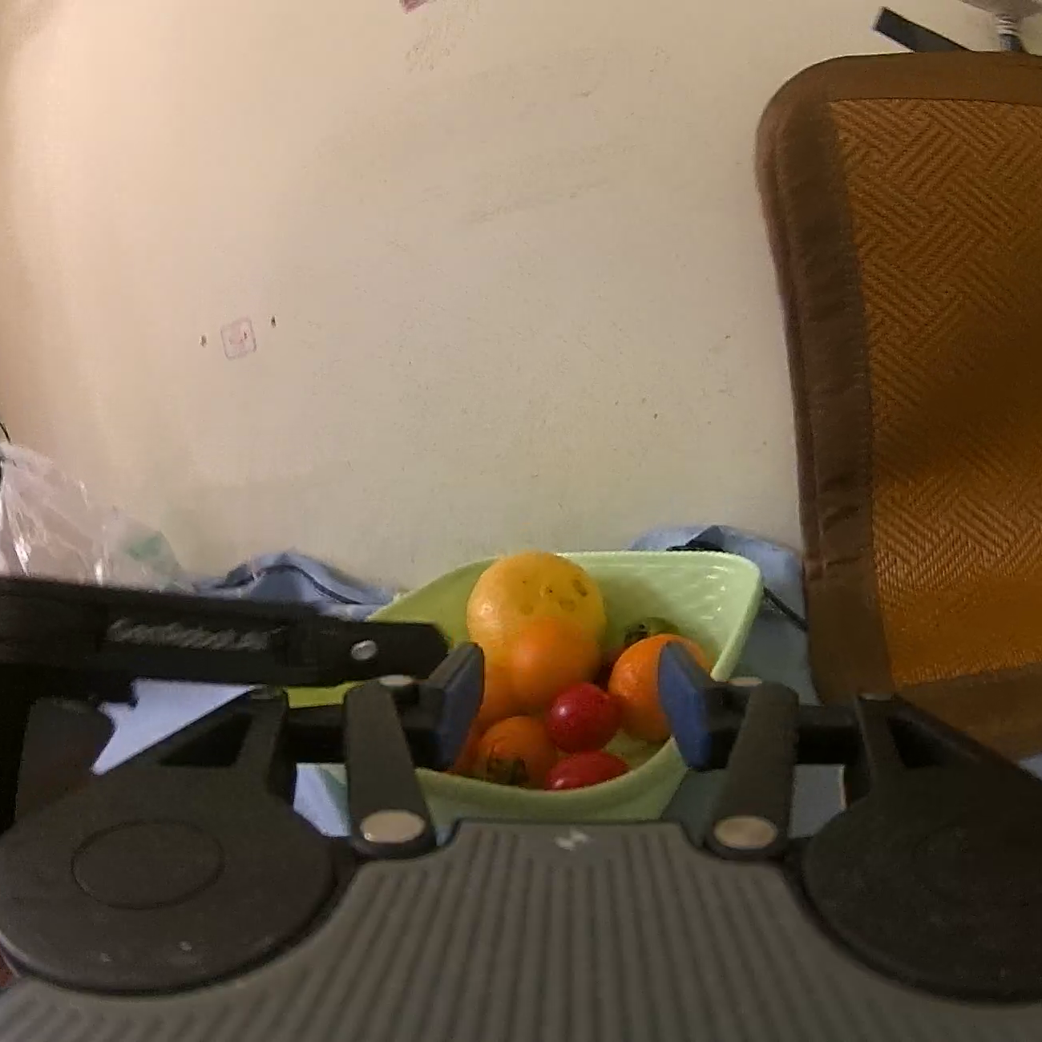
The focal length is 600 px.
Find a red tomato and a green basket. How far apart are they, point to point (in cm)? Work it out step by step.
Red tomato: at (584, 718), depth ≈ 20.9 cm
Green basket: at (709, 595), depth ≈ 27.2 cm
Offset in the image plane ≈ 7.0 cm
Depth offset = 27.2 - 20.9 = 6.3 cm
Straight-line distance = √(offset in the image plane² + depth offset²) = √(7.0² + 6.3²) = 9.4 cm
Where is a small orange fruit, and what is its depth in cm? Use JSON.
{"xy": [633, 681], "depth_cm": 21.3}
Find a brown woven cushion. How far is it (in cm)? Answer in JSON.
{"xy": [999, 236], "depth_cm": 19.8}
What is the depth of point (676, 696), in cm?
11.3
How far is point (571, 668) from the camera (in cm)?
25.2
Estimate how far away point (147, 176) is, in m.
0.340
